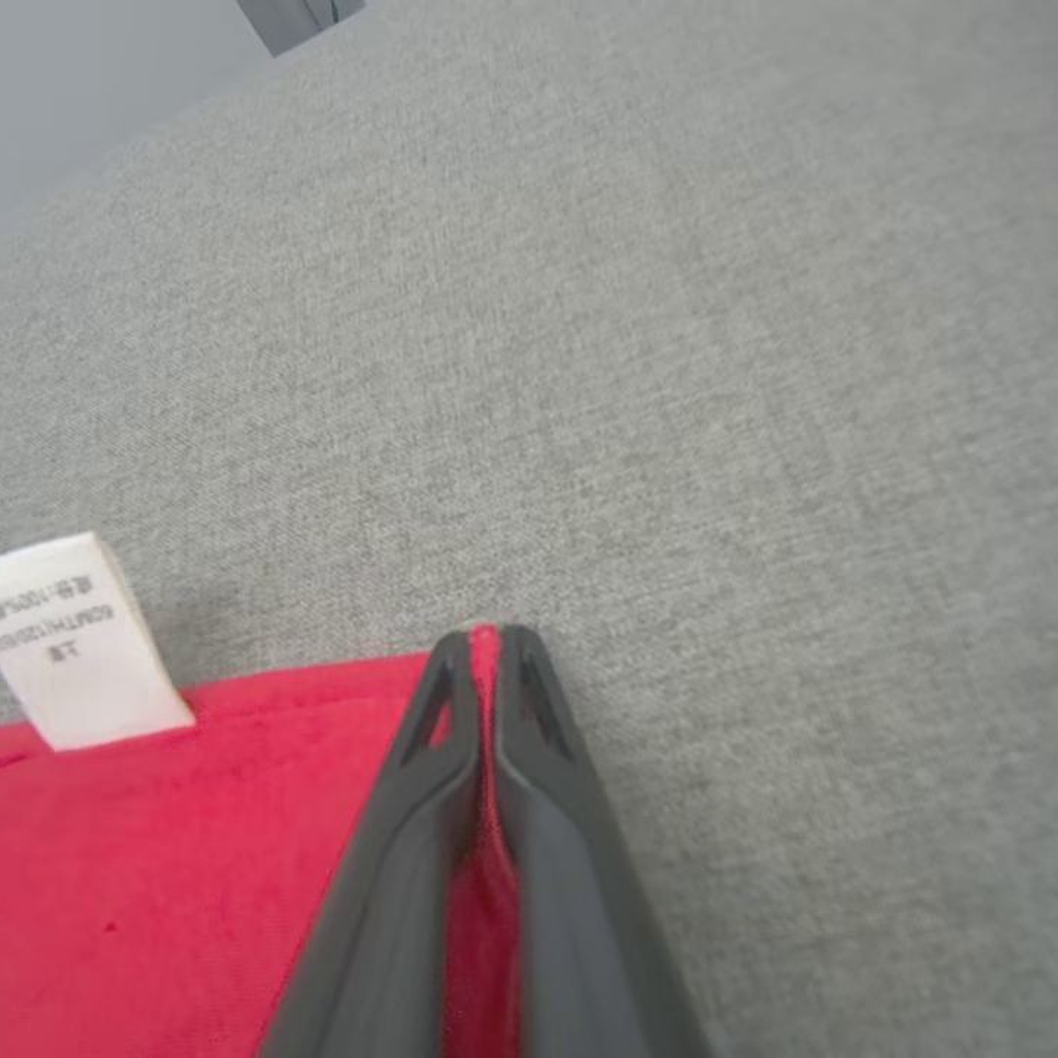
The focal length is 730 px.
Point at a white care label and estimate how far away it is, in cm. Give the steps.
Pixel: (71, 645)
Edges: (22, 548), (117, 740)
Size in pixels = sqrt((117 - 22)^2 + (740 - 548)^2) = 214 px
True size ≈ 3.2 cm
Distance = focal length * true size / size in pixels = 730 * 3.2 / 214 = 10.9 cm
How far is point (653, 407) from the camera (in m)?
0.108
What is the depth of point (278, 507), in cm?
12.7
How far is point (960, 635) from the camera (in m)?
0.082
